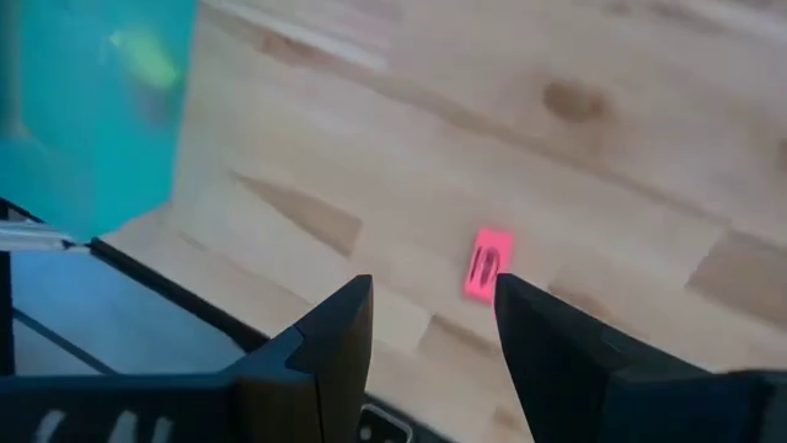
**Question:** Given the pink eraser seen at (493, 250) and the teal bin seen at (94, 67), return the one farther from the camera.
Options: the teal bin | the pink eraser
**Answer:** the teal bin

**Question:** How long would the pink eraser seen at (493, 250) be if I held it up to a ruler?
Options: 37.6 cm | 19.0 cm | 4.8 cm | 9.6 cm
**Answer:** 4.8 cm

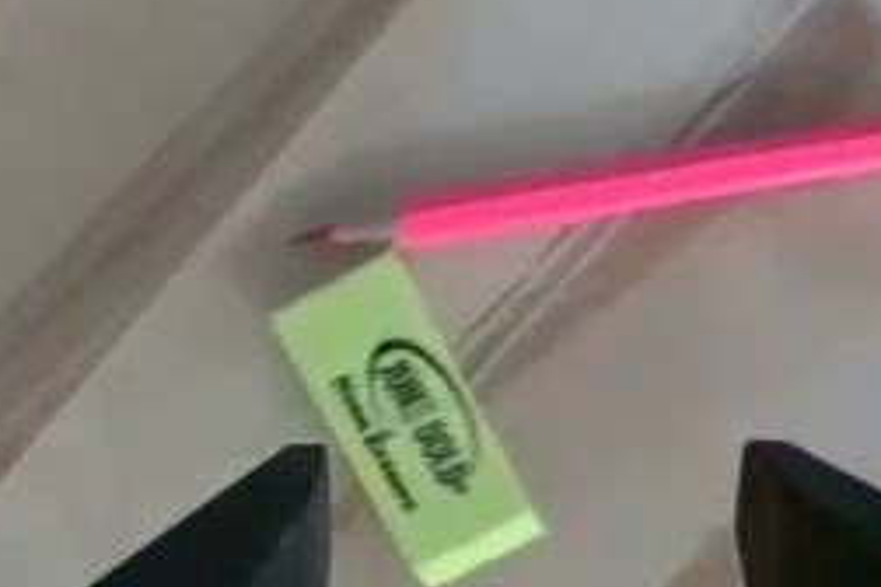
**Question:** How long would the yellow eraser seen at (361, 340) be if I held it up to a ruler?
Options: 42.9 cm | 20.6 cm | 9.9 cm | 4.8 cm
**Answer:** 4.8 cm

